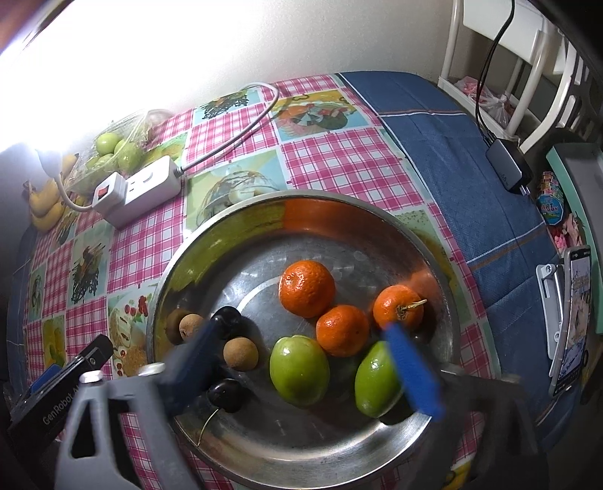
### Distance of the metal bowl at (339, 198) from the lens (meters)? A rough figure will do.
The camera is 0.17 meters from the metal bowl at (339, 198).

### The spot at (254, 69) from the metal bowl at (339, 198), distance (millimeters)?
Just about 330 millimeters.

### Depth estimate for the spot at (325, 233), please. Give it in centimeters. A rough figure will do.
Looks like 19 centimeters.

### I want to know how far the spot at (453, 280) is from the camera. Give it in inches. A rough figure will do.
Approximately 7 inches.

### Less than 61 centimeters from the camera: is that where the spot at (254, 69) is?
Yes

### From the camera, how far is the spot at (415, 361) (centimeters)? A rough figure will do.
About 7 centimeters from the camera.

